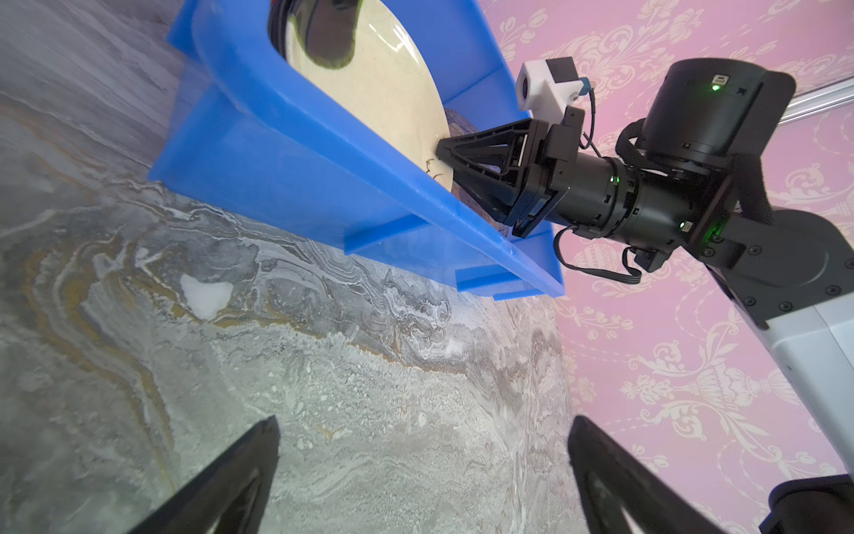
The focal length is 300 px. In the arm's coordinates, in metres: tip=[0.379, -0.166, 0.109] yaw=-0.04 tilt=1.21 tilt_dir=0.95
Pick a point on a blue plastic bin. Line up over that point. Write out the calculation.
Blue plastic bin: pixel (268, 151)
Going straight down, the gripper lands at: (262, 424)
Offset right in the picture ≈ -0.054 m (as if seen from straight overhead; perspective puts the point's pixel right of the landing spot)
Offset up in the picture ≈ 0.083 m
Picture right, in the arm's axes = (cos(yaw), sin(yaw)) = (cos(-0.04), sin(-0.04)) = (0.999, -0.040)
Picture up, in the arm's axes = (-sin(yaw), cos(yaw)) = (0.040, 0.999)
Move = offset right × picture right + offset up × picture up = -0.054 × (0.999, -0.040) + 0.083 × (0.040, 0.999) = (-0.051, 0.085) m
Target = tip + move = (0.379, -0.166) + (-0.051, 0.085) = (0.328, -0.081) m
Length of the move = √((-0.051)² + 0.085²) = 0.099 m
Already lined up (within 0.02 m)? 0.099 ≥ 0.02, so no
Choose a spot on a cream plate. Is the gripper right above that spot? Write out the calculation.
Cream plate: pixel (366, 65)
Going straight down, the gripper lands at: (262, 424)
Offset right in the picture ≈ 0.002 m
Offset up in the picture ≈ 0.212 m
Picture right, in the arm's axes = (cos(yaw), sin(yaw)) = (cos(-0.04), sin(-0.04)) = (0.999, -0.040)
Picture up, in the arm's axes = (-sin(yaw), cos(yaw)) = (0.040, 0.999)
Move = offset right × picture right + offset up × picture up = 0.002 × (0.999, -0.040) + 0.212 × (0.040, 0.999) = (0.010, 0.212) m
Target = tip + move = (0.379, -0.166) + (0.010, 0.212) = (0.389, 0.046) m
Length of the move = √(0.010² + 0.212²) = 0.212 m
Lined up (within 0.02 m)? 0.212 ≥ 0.02, so no
